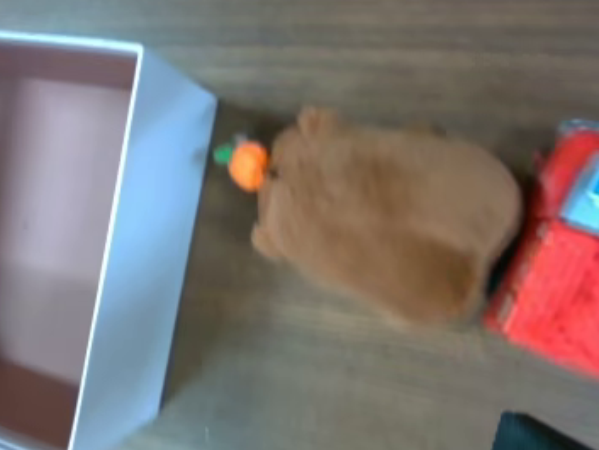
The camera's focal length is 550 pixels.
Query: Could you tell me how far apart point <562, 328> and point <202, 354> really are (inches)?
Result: Around 7.4 in.
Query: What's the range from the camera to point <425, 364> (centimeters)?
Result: The camera is 29.6 cm from point <425, 364>.
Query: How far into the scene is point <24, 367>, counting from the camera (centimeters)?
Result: Approximately 34.2 cm.
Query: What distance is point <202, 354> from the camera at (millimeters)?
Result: Somewhere near 319 mm.
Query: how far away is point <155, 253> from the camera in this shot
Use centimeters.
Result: It's 27.9 cm away.
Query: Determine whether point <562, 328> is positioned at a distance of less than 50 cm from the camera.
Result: Yes.
